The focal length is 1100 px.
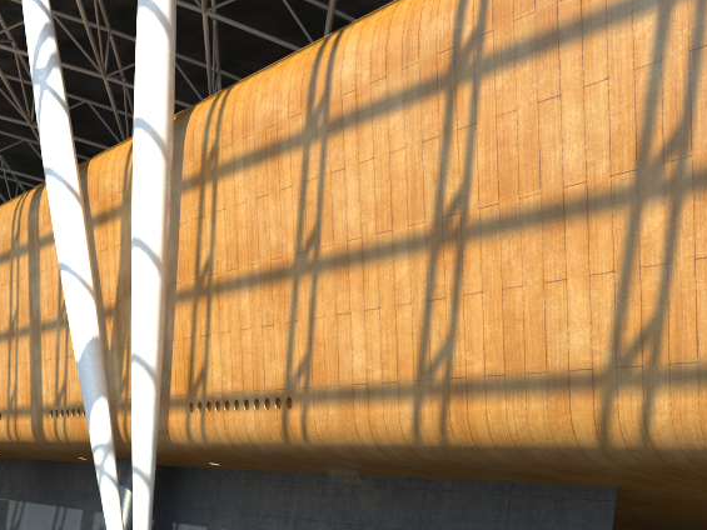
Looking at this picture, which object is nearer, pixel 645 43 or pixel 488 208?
pixel 645 43

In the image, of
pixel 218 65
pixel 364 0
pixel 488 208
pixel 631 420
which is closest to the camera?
pixel 631 420

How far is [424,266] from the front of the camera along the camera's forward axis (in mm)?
12217

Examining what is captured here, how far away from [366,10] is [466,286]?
78.7 feet

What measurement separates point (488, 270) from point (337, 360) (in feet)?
9.19

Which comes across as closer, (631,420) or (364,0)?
(631,420)

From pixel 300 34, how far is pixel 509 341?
26764 mm

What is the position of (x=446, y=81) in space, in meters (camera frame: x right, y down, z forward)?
(0.96, -1.89, 12.09)

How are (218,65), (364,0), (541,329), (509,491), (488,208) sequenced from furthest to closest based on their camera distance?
(218,65)
(364,0)
(509,491)
(488,208)
(541,329)

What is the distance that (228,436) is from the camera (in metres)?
15.6

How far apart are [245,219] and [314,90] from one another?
2.17 meters

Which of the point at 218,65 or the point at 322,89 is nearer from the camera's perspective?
the point at 322,89

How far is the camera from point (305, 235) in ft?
46.3

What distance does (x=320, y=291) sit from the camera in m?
13.8

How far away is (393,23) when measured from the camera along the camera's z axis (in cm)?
1298

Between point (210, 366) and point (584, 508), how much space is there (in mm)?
6110

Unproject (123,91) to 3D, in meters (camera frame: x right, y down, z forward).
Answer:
(-8.67, -6.41, 42.88)

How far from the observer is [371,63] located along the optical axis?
13.2 metres

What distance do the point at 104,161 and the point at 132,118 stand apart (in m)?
26.9

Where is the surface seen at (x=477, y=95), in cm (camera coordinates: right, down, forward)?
(125, -169, 1169)

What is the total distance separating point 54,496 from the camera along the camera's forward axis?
24.7 metres

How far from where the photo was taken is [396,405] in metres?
12.5

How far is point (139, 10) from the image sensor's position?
16.4 meters
